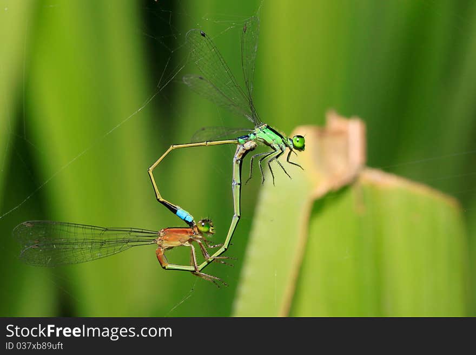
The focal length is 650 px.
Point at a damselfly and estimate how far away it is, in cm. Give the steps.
Location: (108, 243)
Endpoints: (14, 237), (220, 245)
Apparent size = √((220 − 14)² + (245 − 237)²) = 206 px
Real size ≈ 2.3 cm
Depth = focal length × real size / apparent size = 650 × 2.3 / 206 = 7.3 cm
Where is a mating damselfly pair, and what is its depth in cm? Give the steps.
Location: (121, 240)
Endpoints: (41, 265), (257, 43)
Apparent size = √((257 − 41)² + (265 − 43)²) = 310 px
Real size ≈ 3.5 cm
Depth = focal length × real size / apparent size = 650 × 3.5 / 310 = 7.3 cm
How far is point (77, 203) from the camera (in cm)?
7.4
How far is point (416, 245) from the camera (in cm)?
7.0
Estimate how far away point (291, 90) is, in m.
0.074
